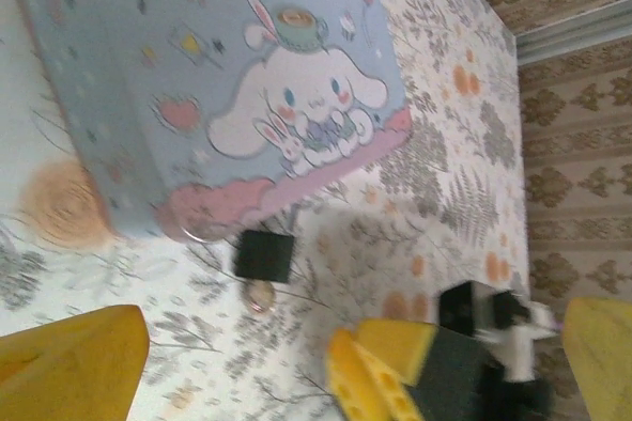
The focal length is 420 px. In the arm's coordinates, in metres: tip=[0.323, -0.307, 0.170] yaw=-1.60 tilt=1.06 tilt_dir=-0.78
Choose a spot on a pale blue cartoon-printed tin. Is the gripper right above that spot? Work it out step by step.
Pale blue cartoon-printed tin: pixel (217, 51)
Going straight down, the gripper lands at: (97, 298)
Offset right in the image ≈ 0.006 m
Offset up in the image ≈ 0.097 m
Image right, in the arm's axes = (cos(yaw), sin(yaw)) = (cos(-1.60), sin(-1.60)) = (-0.029, -1.000)
Image up, in the arm's axes = (-sin(yaw), cos(yaw)) = (1.000, -0.029)
Move = offset right · image right + offset up · image up = 0.006 · (-0.029, -1.000) + 0.097 · (1.000, -0.029) = (0.097, -0.009) m
Target = tip + move = (0.323, -0.307) + (0.097, -0.009) = (0.420, -0.316) m
Length of the move = √(0.097² + (-0.009)²) = 0.097 m
Lined up (within 0.02 m)? 0.097 ≥ 0.02, so no
